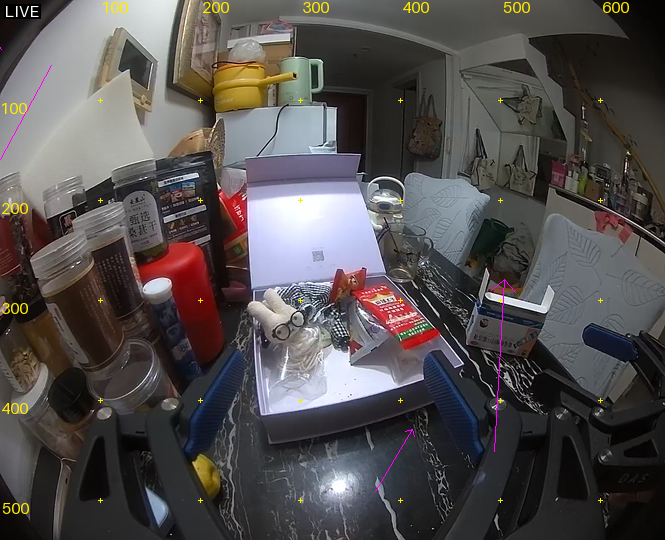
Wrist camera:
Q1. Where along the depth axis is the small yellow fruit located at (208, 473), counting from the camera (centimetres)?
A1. 15.1 centimeters.

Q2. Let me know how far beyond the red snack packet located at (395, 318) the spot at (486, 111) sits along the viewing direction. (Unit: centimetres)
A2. 125.8 centimeters.

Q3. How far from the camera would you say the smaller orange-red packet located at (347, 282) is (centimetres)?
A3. 37.4 centimeters.

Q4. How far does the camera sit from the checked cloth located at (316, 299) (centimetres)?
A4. 36.5 centimeters.

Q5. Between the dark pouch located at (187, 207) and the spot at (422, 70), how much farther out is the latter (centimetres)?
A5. 143.6 centimeters.

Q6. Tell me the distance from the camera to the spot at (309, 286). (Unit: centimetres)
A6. 37.3 centimeters.

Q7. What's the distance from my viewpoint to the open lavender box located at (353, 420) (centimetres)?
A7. 23.4 centimeters.

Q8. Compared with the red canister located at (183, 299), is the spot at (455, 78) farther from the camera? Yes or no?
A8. Yes.

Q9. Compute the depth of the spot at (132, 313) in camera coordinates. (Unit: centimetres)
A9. 19.2 centimeters.

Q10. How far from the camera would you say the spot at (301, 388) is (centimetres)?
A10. 28.8 centimeters.

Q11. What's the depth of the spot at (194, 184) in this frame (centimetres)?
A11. 33.1 centimeters.

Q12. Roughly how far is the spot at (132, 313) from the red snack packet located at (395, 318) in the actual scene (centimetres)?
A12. 30.4 centimeters.

